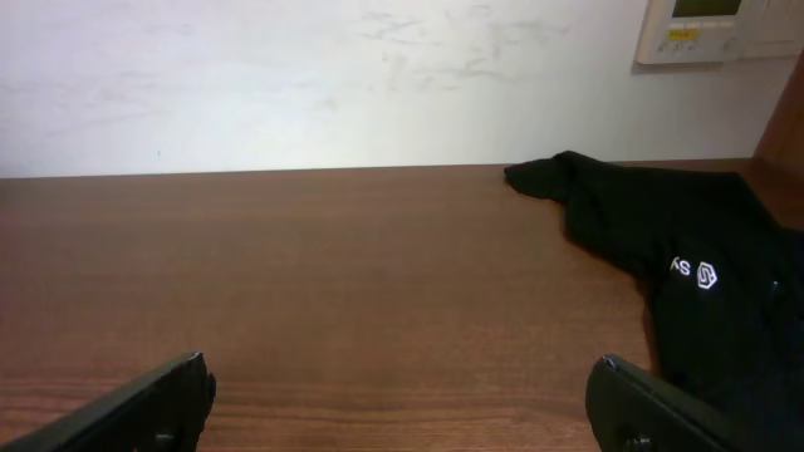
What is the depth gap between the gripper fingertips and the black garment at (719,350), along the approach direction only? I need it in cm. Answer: Approx. 15 cm
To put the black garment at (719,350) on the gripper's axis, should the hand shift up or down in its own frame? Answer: Down
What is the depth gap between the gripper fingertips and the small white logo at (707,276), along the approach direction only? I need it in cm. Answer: Approx. 22 cm
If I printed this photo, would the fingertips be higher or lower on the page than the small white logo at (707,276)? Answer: Lower
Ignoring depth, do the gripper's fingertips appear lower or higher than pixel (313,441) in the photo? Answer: Higher
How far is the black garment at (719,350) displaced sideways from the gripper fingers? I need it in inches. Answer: Right 9 in
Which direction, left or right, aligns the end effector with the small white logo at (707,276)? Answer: Right
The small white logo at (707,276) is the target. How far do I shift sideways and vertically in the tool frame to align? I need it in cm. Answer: Right 26 cm; down 11 cm
